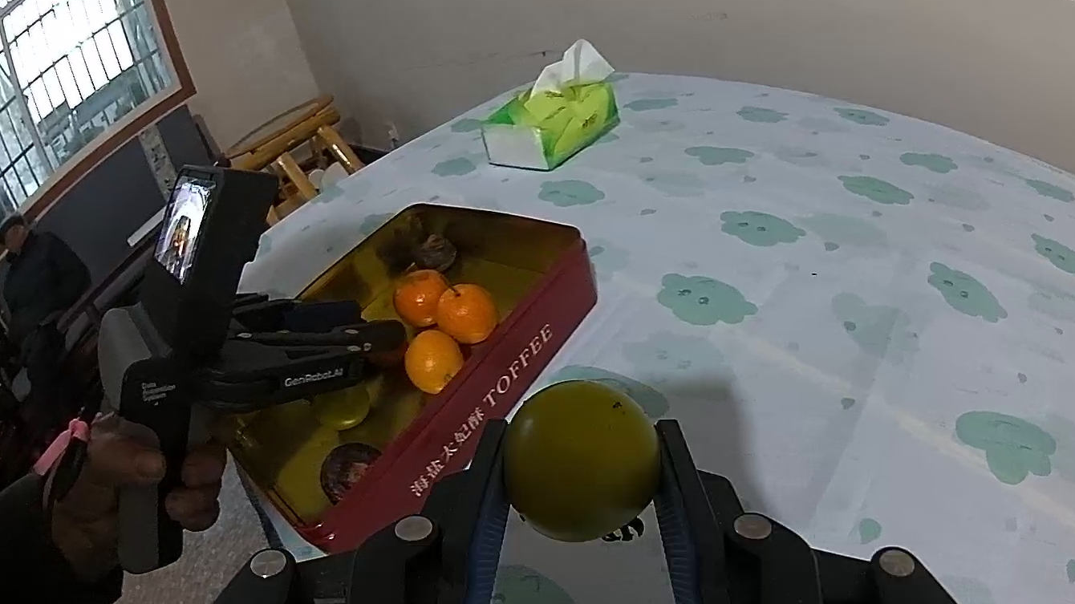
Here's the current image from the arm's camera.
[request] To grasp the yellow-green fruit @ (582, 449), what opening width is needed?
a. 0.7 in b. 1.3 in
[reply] b
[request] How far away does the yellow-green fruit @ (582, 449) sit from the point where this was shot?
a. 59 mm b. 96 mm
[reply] b
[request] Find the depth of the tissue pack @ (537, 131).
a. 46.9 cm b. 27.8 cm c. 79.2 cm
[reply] a
